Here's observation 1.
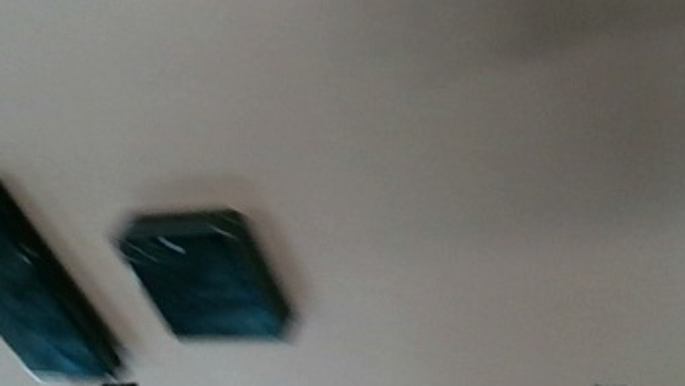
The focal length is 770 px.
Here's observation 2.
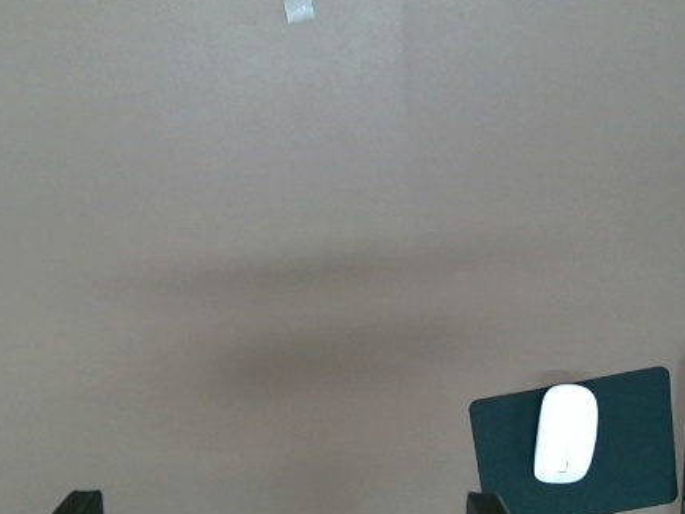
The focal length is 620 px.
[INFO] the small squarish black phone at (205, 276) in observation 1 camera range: 0.382 m.
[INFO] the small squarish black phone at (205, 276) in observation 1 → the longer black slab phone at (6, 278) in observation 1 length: 0.135 m.
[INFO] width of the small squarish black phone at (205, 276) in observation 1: 0.073 m.
